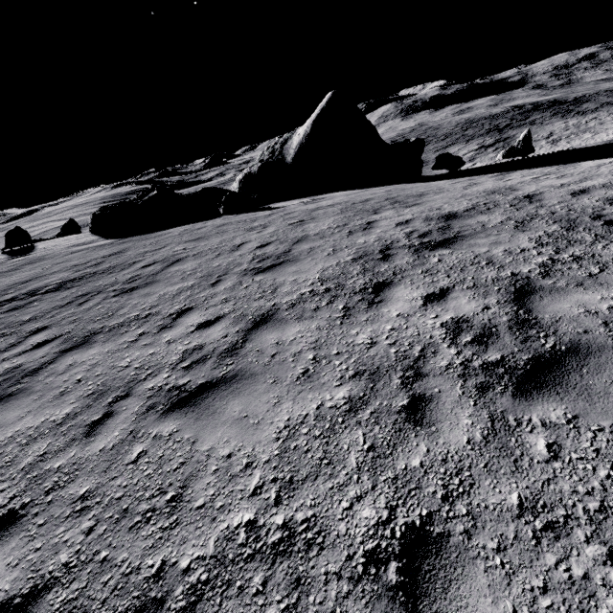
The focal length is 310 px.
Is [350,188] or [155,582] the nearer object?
[155,582]

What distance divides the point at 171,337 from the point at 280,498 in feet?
12.9

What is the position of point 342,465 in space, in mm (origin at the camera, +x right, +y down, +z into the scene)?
(335, 1487, 2857)

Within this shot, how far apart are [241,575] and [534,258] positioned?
19.8 feet

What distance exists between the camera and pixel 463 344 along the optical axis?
3.84 m

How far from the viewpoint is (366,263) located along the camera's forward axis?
6.61 meters

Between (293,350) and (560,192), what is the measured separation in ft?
27.1

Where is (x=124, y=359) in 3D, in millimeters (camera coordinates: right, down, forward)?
(-3244, 945, 5449)

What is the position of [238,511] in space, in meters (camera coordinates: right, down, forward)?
(-0.61, 1.82, 2.72)

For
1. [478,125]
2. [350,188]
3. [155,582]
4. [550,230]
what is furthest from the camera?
[478,125]

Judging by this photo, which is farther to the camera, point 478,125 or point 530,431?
point 478,125

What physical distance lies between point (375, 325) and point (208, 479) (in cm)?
294

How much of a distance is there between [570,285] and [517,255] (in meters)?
1.29

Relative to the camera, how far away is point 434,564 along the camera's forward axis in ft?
6.92

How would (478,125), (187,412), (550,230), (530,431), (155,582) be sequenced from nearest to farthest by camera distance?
(155,582) < (530,431) < (187,412) < (550,230) < (478,125)

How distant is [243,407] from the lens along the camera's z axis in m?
3.79

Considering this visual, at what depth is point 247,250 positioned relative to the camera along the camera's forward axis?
9289 mm

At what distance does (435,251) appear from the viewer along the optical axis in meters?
6.45

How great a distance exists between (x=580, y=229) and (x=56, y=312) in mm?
12414

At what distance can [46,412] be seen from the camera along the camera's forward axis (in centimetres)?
465

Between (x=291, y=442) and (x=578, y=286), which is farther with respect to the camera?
(x=578, y=286)

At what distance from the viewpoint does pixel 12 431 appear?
4441 millimetres

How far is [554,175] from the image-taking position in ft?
33.1
